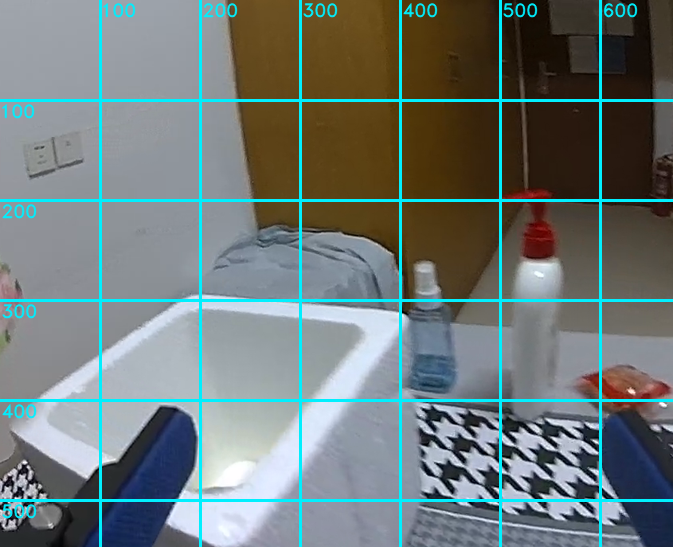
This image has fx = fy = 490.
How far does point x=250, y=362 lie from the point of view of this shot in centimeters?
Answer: 33.0
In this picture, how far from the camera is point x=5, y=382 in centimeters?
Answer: 99.2
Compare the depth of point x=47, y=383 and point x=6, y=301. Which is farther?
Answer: point x=47, y=383
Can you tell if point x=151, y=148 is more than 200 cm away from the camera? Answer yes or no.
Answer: No
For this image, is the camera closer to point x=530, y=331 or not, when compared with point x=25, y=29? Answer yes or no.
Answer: Yes
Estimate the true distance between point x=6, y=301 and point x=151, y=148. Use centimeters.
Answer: 128.5
